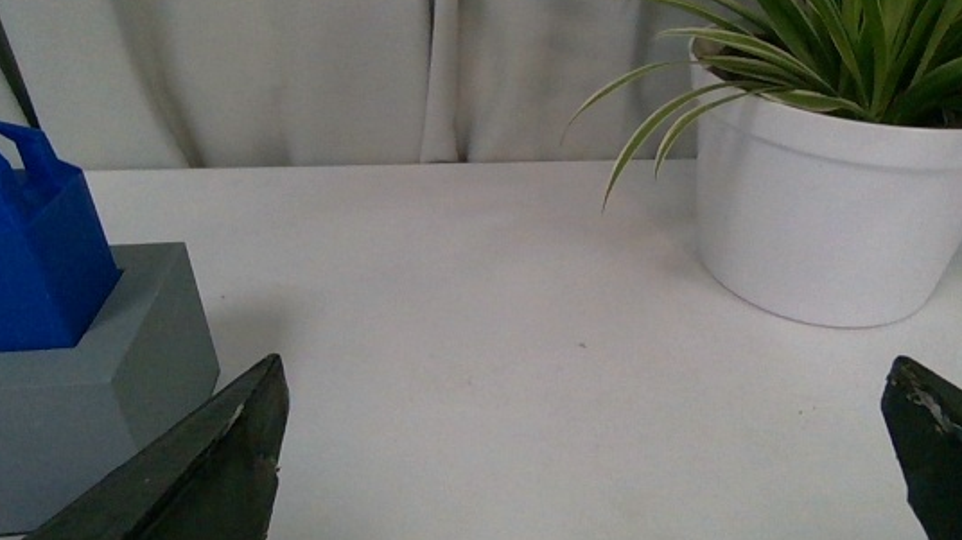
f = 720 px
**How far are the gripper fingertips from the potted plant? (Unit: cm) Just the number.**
29.5

